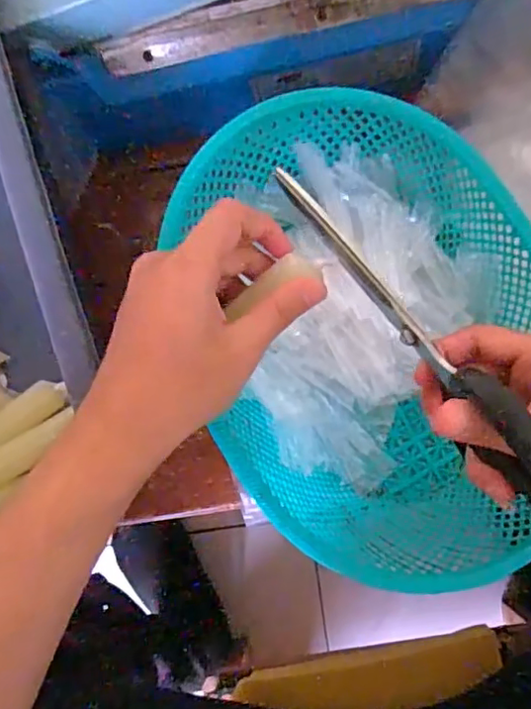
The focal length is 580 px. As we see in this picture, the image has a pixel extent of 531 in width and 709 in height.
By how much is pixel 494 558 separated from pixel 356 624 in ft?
1.44

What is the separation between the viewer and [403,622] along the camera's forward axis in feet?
2.27

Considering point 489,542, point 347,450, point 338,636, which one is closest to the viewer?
point 489,542

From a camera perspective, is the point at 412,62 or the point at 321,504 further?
the point at 412,62

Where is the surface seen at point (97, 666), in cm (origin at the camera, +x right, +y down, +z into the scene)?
(-14.2, 26.5, 48.0)

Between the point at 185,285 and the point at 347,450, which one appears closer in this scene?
the point at 185,285

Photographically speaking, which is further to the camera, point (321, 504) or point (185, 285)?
point (321, 504)

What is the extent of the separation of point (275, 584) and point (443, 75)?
590 mm

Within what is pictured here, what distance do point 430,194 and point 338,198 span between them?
6.2cm

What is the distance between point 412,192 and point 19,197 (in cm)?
24.4

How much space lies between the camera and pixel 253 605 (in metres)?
0.72

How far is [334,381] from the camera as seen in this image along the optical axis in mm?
420

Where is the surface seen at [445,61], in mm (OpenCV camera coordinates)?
(131, -209, 431)

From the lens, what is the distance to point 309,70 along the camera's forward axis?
0.44 meters

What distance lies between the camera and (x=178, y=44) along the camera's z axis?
41.7 cm

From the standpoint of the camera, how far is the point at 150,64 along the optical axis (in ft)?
1.39

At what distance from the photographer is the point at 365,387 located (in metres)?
0.42

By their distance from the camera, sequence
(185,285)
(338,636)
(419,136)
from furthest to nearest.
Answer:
(338,636)
(419,136)
(185,285)

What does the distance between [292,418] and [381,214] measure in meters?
0.15

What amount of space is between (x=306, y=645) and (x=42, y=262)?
0.58 meters

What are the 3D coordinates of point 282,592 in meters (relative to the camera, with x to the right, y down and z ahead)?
(0.022, 0.307, 0.724)

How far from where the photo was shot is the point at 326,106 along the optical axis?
1.262 ft

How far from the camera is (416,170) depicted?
1.280ft
